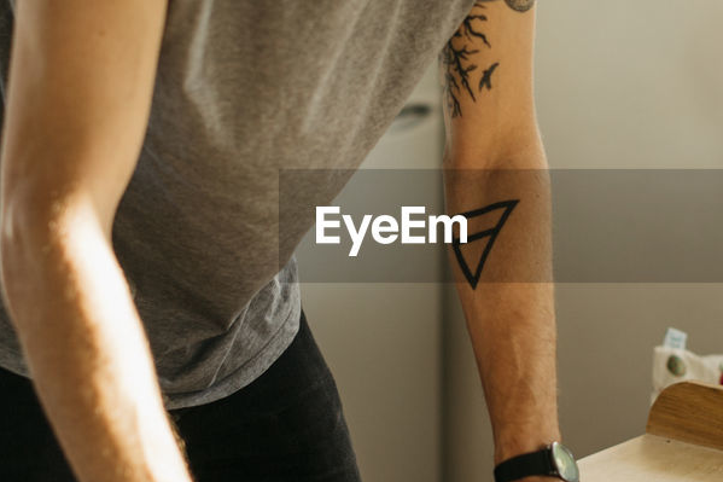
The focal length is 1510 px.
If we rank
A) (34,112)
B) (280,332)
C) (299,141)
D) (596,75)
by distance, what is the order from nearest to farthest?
1. (34,112)
2. (299,141)
3. (280,332)
4. (596,75)

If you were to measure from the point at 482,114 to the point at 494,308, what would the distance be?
0.58 feet

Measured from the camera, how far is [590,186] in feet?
8.76

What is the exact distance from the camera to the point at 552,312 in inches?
53.9

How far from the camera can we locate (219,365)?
1.33m

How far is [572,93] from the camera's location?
267 cm

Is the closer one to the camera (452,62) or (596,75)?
(452,62)

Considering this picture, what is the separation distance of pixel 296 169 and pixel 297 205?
7cm

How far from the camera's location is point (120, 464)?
89 cm

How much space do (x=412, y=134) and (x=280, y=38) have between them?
1515mm

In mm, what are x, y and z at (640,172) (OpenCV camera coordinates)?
(486, -120, 2600)

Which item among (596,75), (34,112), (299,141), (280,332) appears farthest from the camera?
(596,75)

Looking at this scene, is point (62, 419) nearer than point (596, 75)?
Yes

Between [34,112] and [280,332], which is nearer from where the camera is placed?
[34,112]

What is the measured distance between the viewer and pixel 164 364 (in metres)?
1.31

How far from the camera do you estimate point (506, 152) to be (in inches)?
53.9

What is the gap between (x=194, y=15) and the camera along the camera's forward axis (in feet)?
3.36

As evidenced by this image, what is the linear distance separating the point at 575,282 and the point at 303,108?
1.64m

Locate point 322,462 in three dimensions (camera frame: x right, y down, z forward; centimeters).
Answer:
(-4, 20, 141)

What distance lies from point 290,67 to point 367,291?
5.16 feet

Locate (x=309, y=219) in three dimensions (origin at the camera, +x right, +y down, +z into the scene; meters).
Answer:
(-0.04, -0.02, 1.33)

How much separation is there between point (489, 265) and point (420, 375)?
1.48m

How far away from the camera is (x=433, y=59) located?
4.27ft
